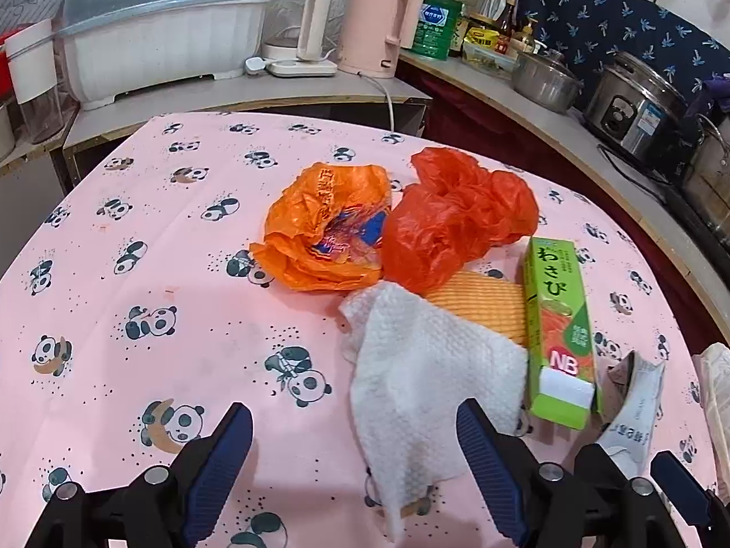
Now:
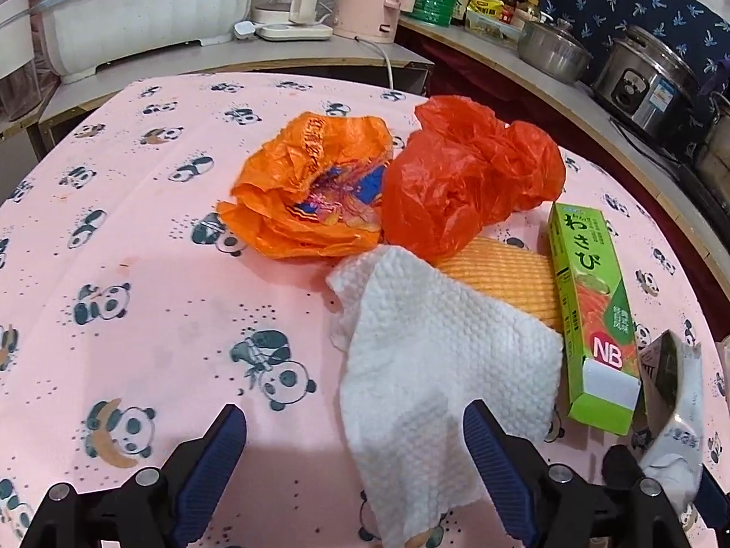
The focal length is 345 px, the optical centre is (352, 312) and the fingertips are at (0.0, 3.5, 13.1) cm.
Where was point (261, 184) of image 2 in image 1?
[288, 232]
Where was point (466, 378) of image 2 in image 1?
[448, 384]
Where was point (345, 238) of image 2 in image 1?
[354, 276]
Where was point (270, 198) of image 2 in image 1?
[295, 242]
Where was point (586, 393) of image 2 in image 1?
[542, 394]
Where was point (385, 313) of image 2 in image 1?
[384, 333]
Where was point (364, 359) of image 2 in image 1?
[368, 368]
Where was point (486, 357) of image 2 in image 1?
[464, 367]
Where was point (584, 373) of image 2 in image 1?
[541, 379]
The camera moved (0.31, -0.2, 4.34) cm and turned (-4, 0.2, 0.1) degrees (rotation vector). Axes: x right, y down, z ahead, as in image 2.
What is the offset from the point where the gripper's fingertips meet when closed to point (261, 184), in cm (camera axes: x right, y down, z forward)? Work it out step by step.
Same point in image 1: (288, 232)
Lens distortion: too large to triangulate
Depth by eye ≈ 13.7 cm
Right of the camera ≈ -3.9 cm
Down from the camera ≈ -5.5 cm
From the fingertips = (right, down, depth) − fingertips = (-3.9, -5.5, 13.7) − (0.0, 3.5, 13.1) = (-3.9, -9.0, 0.6) cm
Would the fingertips close on that exact spot? no
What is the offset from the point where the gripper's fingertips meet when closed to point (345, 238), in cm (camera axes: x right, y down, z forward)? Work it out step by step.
Same point in image 1: (354, 276)
Lens distortion: too large to triangulate
Depth by eye ≈ 13.8 cm
Right of the camera = (x − centre x) × depth / focal length = (345 − 352) × 13.8 / 345 = -0.3 cm
Down from the camera = (y − centre y) × depth / focal length = (238 − 312) × 13.8 / 345 = -3.0 cm
From the fingertips = (right, down, depth) − fingertips = (-0.3, -3.0, 13.8) − (0.0, 3.5, 13.1) = (-0.3, -6.5, 0.7) cm
Would the fingertips close on that exact spot? no
